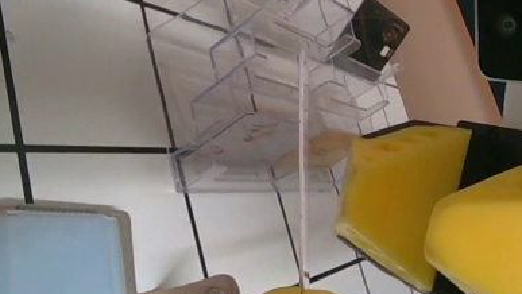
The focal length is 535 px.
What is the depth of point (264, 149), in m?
0.362
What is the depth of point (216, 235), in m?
0.322
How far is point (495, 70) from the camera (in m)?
0.201
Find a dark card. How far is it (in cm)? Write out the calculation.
Pixel: (374, 35)
Endpoints: (348, 73), (389, 10)
Apparent size = sqrt((389 - 348)^2 + (73 - 10)^2) = 75 px
Actual size: about 5.7 cm
Depth = focal length * actual size / apparent size = 535 * 5.7 / 75 = 40.7 cm
